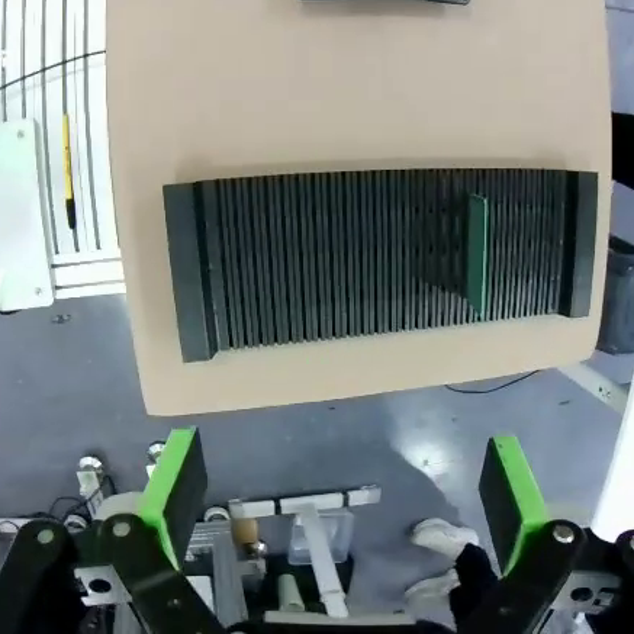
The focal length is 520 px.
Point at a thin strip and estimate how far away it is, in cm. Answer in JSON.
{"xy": [476, 253], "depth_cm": 52.7}
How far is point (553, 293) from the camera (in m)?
0.604
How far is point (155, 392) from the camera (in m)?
0.557
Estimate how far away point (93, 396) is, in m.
1.460
